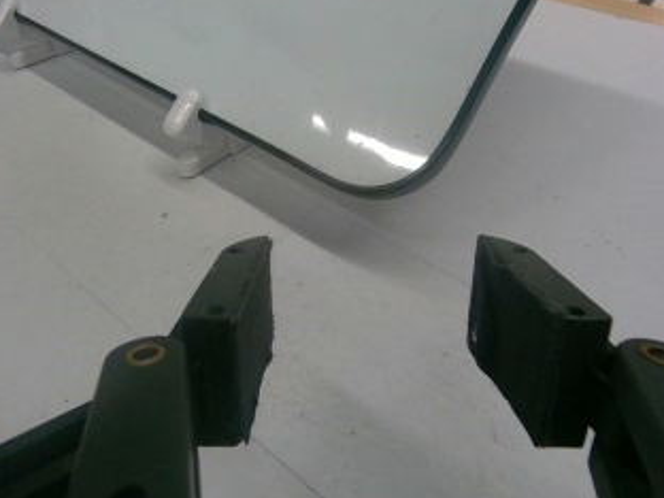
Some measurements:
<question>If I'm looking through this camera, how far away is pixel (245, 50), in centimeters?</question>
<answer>Its depth is about 19.8 cm.</answer>
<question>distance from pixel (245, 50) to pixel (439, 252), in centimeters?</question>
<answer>It comes to 12.0 cm.</answer>
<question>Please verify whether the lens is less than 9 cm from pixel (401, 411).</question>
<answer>nope</answer>
